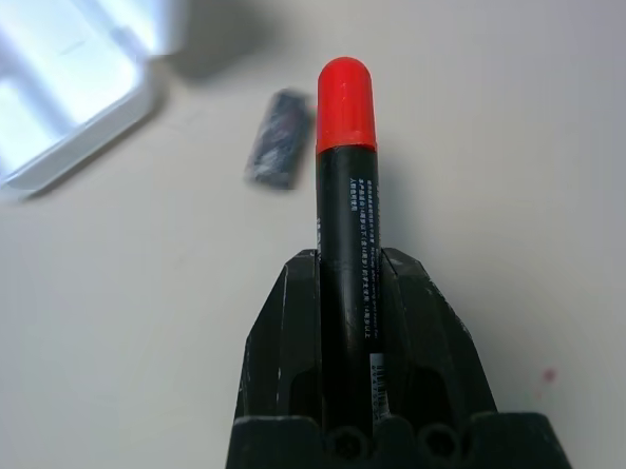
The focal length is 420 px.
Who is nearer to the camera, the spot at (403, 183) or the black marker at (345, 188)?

The closer one is the black marker at (345, 188).

